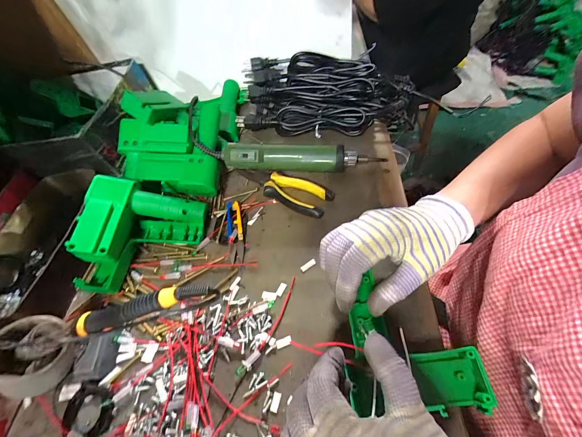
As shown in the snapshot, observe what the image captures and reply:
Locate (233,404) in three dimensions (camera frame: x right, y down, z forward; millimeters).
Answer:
(-59, 189, 272)

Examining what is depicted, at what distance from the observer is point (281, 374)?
0.918 ft

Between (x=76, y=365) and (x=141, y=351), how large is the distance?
2.99 inches

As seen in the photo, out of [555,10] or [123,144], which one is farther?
[555,10]

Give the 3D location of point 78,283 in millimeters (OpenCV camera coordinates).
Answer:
(-275, 84, 347)

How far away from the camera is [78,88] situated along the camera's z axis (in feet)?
1.810

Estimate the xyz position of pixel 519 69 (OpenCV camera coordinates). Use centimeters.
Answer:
(133.8, -87.0, 156.8)

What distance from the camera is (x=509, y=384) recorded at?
236mm

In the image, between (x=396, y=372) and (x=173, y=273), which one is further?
(x=173, y=273)

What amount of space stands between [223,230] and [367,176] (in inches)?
9.14

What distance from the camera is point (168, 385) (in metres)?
0.290

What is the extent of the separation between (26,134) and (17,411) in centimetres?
45.3

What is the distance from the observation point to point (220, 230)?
0.396 m

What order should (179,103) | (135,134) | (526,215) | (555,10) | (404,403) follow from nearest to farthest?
(404,403) < (526,215) < (135,134) < (179,103) < (555,10)

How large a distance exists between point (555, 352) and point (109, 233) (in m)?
0.446

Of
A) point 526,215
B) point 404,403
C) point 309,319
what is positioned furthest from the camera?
point 309,319

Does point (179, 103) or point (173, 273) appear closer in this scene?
point (173, 273)

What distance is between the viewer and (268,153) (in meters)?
0.410

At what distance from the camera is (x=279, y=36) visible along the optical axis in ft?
1.691

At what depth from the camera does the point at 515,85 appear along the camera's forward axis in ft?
4.998

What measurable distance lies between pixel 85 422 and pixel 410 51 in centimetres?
116.9

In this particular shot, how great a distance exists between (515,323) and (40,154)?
2.088 ft

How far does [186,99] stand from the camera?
60.4cm
